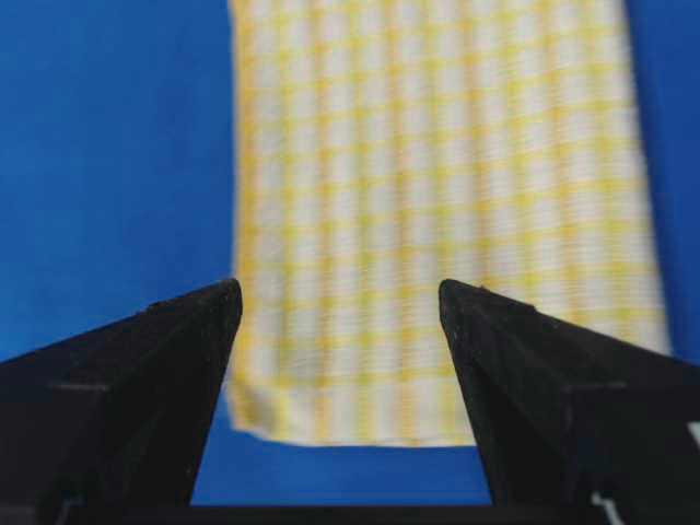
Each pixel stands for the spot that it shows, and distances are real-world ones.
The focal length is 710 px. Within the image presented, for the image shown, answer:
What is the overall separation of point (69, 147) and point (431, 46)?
0.140 meters

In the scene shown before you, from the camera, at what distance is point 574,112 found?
230 millimetres

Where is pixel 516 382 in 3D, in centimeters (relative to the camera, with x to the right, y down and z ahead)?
(2.6, 1.7, 10.9)

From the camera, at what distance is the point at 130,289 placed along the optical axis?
250mm

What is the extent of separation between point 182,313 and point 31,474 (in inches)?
1.79

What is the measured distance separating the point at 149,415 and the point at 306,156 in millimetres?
161

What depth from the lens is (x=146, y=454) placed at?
0.117m

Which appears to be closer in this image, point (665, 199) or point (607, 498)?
point (607, 498)

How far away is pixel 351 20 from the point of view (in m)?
0.254

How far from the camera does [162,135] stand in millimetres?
263

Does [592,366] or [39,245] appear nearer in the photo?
[592,366]

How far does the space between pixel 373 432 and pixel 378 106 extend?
4.32 inches

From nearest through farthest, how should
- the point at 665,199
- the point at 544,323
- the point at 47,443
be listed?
the point at 47,443 < the point at 544,323 < the point at 665,199

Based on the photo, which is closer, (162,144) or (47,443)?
(47,443)

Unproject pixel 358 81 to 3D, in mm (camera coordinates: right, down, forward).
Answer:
(4, -67, 249)

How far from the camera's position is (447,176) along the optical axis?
0.234 m

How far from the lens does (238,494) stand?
0.742ft

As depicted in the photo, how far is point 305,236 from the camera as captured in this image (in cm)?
23.9

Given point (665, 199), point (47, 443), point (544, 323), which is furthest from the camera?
point (665, 199)

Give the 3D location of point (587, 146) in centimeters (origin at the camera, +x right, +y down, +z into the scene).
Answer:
(7.7, -4.0, 22.6)

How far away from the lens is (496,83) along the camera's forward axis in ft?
0.782

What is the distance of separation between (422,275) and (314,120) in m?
0.068

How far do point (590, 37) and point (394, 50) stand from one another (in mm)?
65
